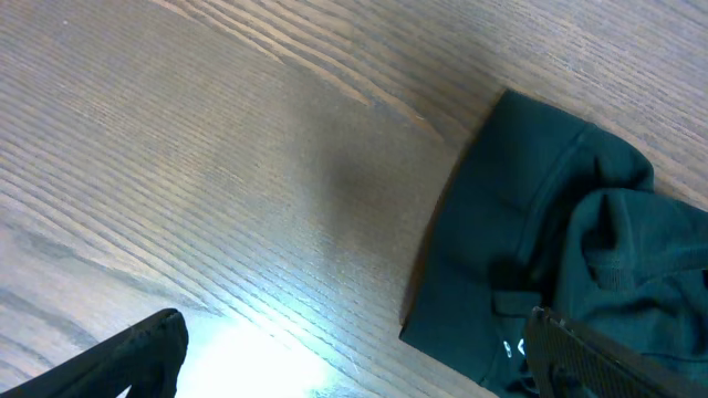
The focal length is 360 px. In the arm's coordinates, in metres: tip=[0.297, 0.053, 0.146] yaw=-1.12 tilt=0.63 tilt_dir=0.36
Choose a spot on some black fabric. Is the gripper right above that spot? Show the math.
Black fabric: at (559, 237)
Where the gripper would land: (340, 287)
Offset right in the image ≈ 0.145 m
Offset up in the image ≈ 0.034 m
Image right, in the arm's axes = (cos(yaw), sin(yaw)) = (cos(-1.12), sin(-1.12)) = (0.436, -0.900)
Image up, in the arm's axes = (-sin(yaw), cos(yaw)) = (0.900, 0.436)
Move = offset right × image right + offset up × image up = 0.145 × (0.436, -0.900) + 0.034 × (0.900, 0.436) = (0.094, -0.116) m
New position = tip + move = (0.297, 0.053) + (0.094, -0.116) = (0.391, -0.063) m
Distance to move = √(0.094² + (-0.116)²) = 0.149 m
Lined up (within 0.02 m)? 0.149 ≥ 0.02, so no
